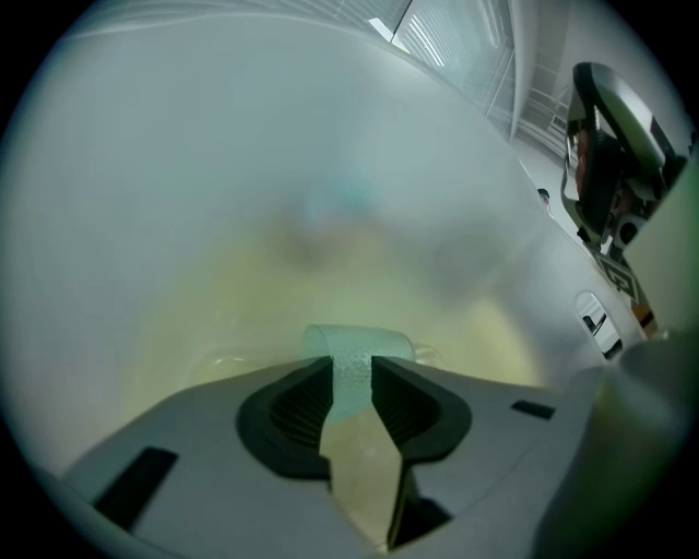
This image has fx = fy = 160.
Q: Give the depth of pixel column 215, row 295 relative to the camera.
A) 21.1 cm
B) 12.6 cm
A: A
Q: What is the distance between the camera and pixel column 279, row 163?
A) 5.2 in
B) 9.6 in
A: B
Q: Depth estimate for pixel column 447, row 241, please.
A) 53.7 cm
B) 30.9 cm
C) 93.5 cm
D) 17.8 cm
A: B
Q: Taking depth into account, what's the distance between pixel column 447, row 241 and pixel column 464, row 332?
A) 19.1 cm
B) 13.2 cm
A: A
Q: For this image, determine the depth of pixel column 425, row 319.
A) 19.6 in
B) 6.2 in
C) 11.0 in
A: C
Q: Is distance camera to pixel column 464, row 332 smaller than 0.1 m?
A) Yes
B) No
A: B
